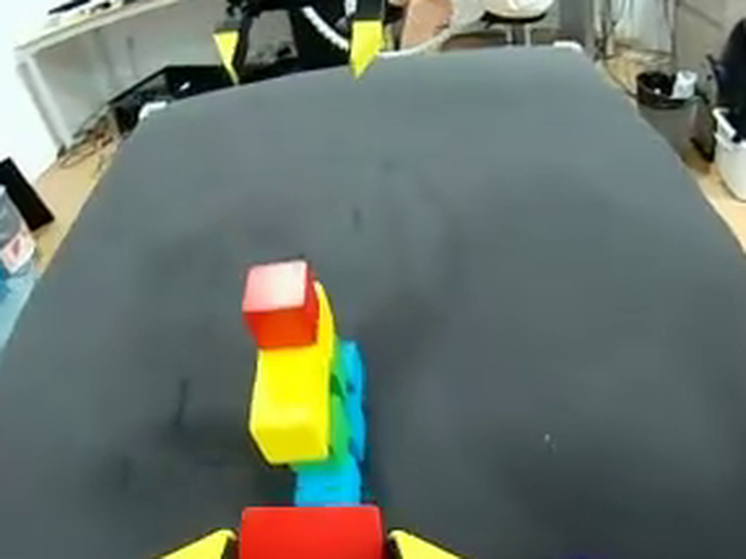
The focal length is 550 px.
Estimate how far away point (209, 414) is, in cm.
37.3
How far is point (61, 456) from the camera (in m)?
0.376
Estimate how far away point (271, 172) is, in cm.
58.1
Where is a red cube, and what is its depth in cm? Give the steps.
Location: (279, 300)
Opposite edges: (280, 263), (280, 347)
Size in the image = 347 − 263 = 84 px
True size ≈ 4.1 cm
Distance = focal length × true size / size in the image = 550 × 4.1 / 84 = 26.8 cm
